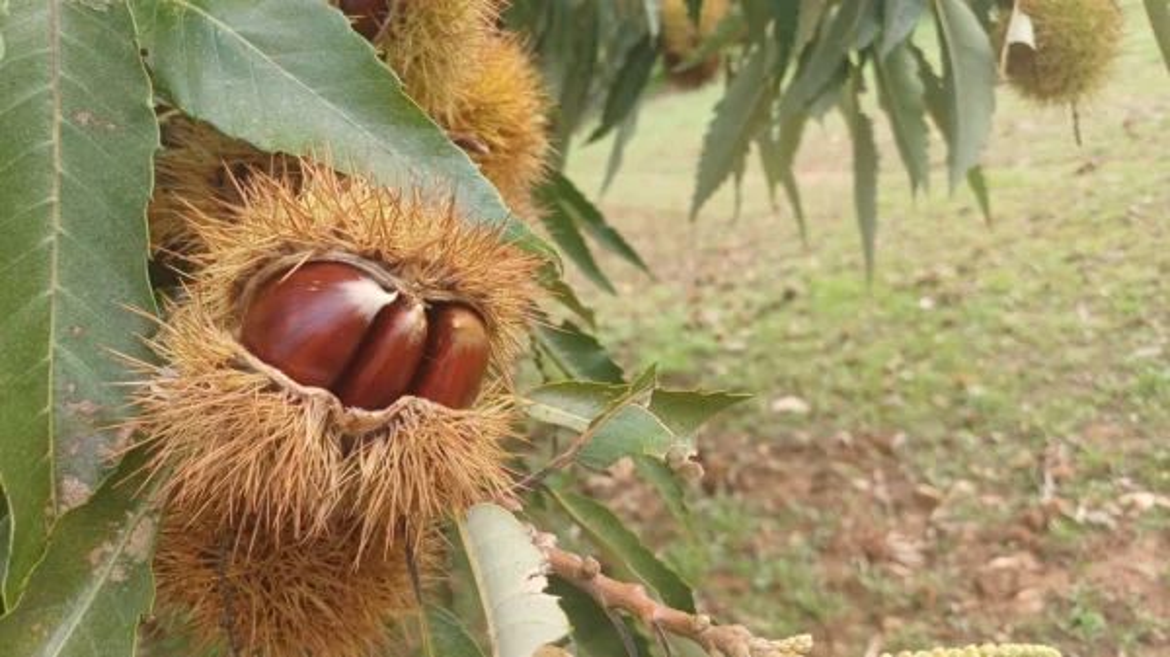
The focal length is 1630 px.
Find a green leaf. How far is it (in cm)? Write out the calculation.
Location: (864, 180)
Opposite edges: (855, 96), (870, 279)
Apparent size = sqrt((870 - 855)^2 + (279 - 96)^2) = 184 px
Actual size: about 9.9 cm
Distance from the camera = focal length * actual size / apparent size = 1630 * 9.9 / 184 = 87.7 cm
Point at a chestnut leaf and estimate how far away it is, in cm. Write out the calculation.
Location: (628, 418)
Opposite edges: (527, 412), (745, 398)
Apparent size = sqrt((745 - 527)^2 + (412 - 398)^2) = 218 px
Actual size: about 5.3 cm
Distance from the camera = focal length * actual size / apparent size = 1630 * 5.3 / 218 = 39.6 cm
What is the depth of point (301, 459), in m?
0.34
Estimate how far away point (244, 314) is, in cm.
36.3
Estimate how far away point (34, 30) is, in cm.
36.6
